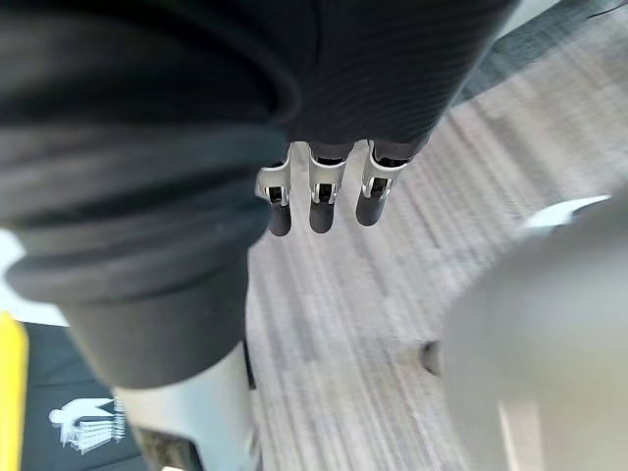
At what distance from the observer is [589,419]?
0.10 meters

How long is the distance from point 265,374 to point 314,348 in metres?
0.13

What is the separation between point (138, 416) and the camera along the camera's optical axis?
0.06m

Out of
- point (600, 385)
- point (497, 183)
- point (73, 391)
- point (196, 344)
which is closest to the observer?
point (196, 344)

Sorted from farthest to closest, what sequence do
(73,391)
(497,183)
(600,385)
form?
(497,183) > (73,391) > (600,385)

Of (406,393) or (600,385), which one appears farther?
(406,393)

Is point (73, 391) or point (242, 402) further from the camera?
point (73, 391)

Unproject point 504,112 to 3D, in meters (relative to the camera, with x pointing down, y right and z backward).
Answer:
(-0.257, 0.377, -0.560)

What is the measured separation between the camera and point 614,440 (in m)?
0.10

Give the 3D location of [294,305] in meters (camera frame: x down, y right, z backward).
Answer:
(0.128, -0.024, -0.655)

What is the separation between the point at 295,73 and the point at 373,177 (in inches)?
3.09

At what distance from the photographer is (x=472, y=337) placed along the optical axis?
141 mm

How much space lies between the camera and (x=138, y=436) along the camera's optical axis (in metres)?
0.07

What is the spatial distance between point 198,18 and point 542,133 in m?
0.67

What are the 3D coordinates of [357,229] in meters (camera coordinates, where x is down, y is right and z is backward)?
(-0.040, 0.111, -0.634)

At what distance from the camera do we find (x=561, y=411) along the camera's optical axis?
108 millimetres

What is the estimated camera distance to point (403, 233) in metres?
0.59

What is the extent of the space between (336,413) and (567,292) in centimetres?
53.8

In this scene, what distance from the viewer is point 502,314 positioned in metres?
0.13

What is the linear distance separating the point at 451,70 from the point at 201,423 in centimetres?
9.4

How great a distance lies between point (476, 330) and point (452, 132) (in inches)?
22.46

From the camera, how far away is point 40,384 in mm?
396

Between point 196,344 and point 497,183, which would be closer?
point 196,344
